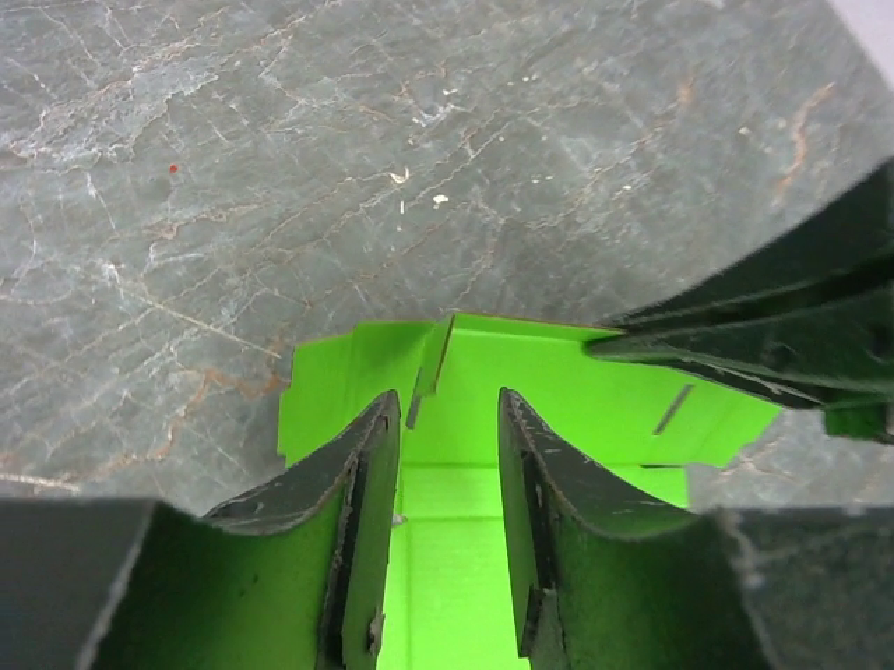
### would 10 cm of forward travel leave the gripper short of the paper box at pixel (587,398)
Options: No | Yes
No

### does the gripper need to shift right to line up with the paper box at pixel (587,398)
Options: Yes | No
Yes

